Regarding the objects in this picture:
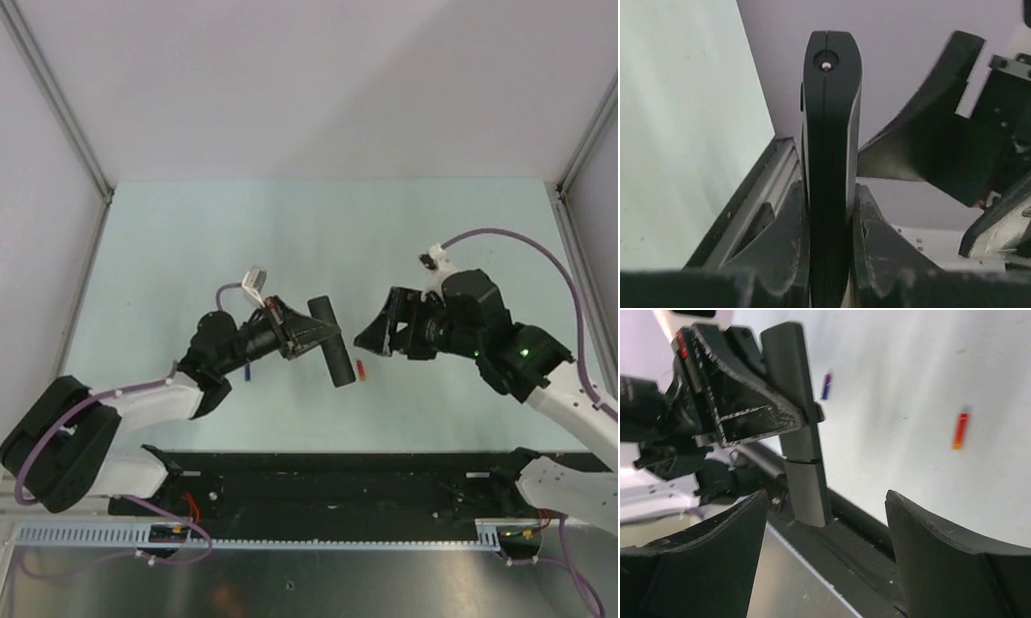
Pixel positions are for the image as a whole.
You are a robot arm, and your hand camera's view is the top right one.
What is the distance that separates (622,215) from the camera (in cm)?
34.0

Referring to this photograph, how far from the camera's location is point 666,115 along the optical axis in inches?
16.49

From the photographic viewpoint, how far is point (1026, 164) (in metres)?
0.252

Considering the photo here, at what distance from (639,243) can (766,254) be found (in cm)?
30.2

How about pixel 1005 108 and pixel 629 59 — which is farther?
pixel 629 59

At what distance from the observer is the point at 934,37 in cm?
69.2

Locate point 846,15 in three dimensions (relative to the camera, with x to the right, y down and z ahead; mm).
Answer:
(36, -230, 698)

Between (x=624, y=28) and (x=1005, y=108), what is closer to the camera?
(x=1005, y=108)

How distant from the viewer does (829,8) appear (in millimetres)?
697

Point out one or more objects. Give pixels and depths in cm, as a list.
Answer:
- remote [831, 136]: 9.3 cm

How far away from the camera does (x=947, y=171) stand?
0.273 metres

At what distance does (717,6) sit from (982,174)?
0.455 meters

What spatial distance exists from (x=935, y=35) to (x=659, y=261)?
536mm

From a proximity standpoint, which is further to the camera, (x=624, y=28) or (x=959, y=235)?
(x=959, y=235)

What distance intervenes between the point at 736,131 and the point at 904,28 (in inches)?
12.91

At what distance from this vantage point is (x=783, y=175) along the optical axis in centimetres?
73.0

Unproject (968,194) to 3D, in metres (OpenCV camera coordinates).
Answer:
(0.088, 0.024, 0.261)

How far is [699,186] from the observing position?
1.516 ft
